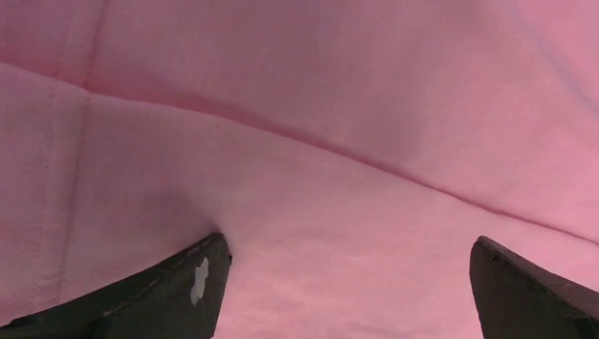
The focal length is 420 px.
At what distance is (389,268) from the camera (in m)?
0.187

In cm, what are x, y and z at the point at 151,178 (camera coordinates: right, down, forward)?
(-4.5, 0.3, 13.4)

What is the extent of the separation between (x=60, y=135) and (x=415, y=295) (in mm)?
165

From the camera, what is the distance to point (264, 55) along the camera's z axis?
12.8cm

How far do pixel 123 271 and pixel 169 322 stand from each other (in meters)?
0.048

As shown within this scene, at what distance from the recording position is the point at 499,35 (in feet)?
0.492

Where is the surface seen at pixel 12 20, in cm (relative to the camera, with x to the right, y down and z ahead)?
(-6.7, -3.5, 10.7)

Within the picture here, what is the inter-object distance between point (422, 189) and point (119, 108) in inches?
4.55

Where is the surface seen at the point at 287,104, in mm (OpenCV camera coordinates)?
(-3, -21, 138)

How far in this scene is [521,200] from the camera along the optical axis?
19.7 cm

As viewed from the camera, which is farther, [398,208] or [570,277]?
[570,277]

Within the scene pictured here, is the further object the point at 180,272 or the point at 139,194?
the point at 139,194

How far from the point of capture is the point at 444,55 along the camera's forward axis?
147 millimetres

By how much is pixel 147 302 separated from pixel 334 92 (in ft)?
0.279

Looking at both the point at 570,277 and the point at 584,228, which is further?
the point at 570,277

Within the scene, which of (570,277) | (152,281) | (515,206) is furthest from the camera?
(570,277)

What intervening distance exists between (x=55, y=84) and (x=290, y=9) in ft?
0.215

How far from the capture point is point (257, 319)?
0.176 m

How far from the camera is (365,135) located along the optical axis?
15.2 cm

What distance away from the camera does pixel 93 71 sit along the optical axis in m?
0.117

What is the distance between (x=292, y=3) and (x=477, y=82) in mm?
80

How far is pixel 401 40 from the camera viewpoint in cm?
13.9

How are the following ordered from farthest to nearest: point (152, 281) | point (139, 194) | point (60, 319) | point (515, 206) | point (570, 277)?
point (570, 277), point (515, 206), point (139, 194), point (152, 281), point (60, 319)
